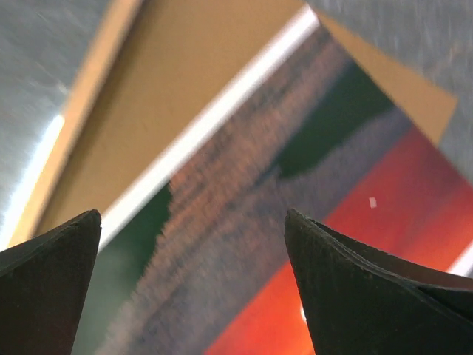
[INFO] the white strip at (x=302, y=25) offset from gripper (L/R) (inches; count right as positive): 4.0
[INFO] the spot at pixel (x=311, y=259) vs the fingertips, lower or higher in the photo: lower
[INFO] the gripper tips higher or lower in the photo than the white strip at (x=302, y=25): lower
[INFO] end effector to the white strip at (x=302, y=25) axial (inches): 8.5
